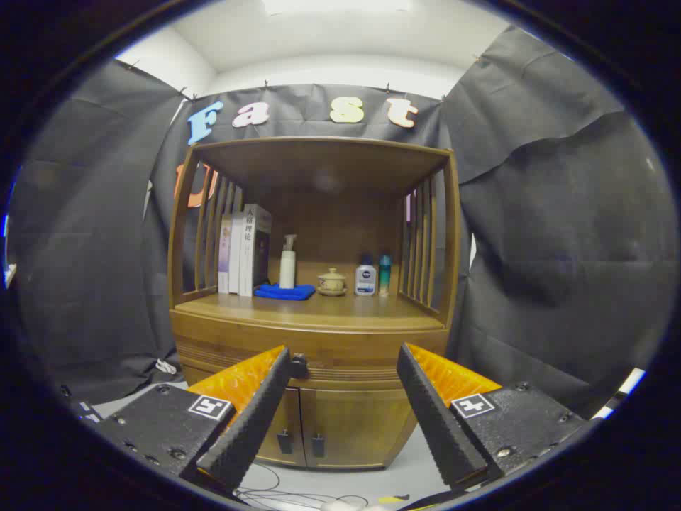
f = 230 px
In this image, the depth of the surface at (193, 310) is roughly 14.3in.
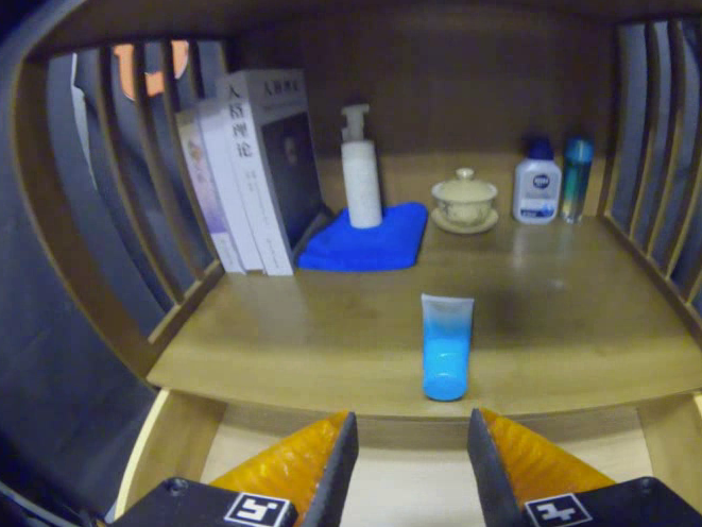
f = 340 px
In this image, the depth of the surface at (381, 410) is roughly 8.4in.
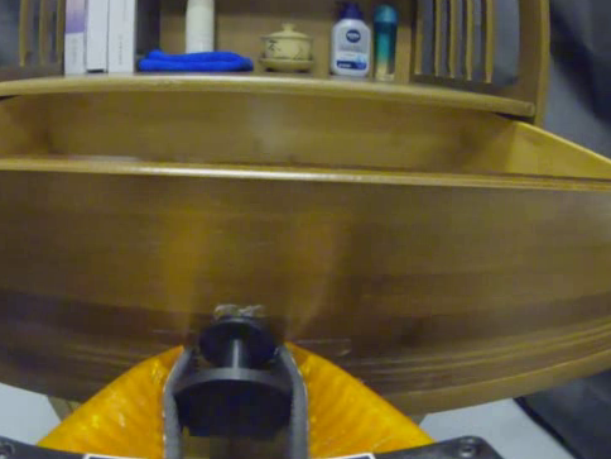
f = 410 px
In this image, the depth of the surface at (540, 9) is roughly 10.5in.
